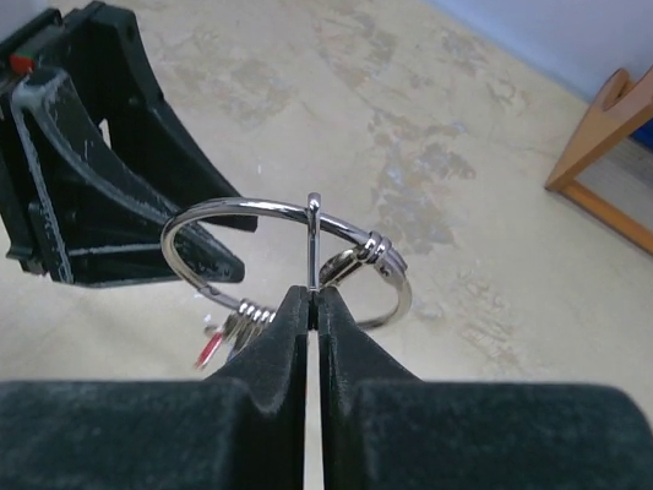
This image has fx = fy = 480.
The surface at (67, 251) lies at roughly 21 cm from the camera.
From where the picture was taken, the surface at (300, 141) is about 50 cm away.
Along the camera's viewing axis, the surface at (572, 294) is 48 cm out.
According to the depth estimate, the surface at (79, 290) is 41 cm from the camera.
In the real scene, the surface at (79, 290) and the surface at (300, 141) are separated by 25 cm, point to point.
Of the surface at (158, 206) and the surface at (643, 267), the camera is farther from the surface at (643, 267).
